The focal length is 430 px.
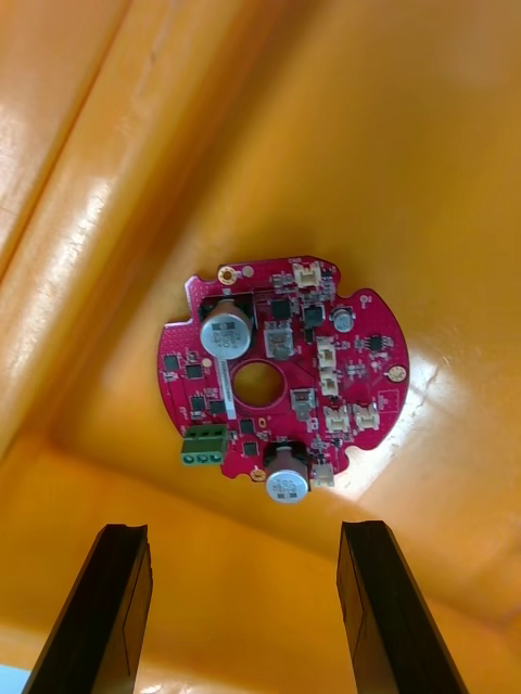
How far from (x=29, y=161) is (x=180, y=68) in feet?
0.10

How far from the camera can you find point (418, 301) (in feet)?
0.53

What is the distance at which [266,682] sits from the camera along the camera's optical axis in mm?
140

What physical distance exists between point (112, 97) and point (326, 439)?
0.441 ft

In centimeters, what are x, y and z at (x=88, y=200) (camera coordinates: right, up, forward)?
(-2.9, 2.5, 7.6)

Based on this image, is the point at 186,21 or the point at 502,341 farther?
the point at 502,341

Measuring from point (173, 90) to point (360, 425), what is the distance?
4.82 inches

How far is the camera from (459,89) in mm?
134

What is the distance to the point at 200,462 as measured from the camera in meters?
0.16

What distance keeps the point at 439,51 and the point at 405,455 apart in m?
0.15

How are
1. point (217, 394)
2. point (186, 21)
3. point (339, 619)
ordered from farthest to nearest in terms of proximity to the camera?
point (339, 619) > point (217, 394) > point (186, 21)

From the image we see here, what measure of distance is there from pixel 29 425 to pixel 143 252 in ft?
0.22

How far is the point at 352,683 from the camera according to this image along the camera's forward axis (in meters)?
0.16

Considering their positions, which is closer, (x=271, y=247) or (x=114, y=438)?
(x=271, y=247)

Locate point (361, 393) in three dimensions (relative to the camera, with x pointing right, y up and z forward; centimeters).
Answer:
(4.1, -2.1, 15.7)

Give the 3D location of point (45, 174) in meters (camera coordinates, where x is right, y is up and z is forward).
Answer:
(-0.036, 0.029, 0.074)

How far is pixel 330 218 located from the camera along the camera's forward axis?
0.15m

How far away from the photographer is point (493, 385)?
17.7 cm

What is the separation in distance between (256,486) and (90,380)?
8.4cm

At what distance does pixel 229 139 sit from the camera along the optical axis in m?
0.13

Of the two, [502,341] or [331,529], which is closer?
[502,341]

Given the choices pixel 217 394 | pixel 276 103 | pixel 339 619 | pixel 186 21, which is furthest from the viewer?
pixel 339 619

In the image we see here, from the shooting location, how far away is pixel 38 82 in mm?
69
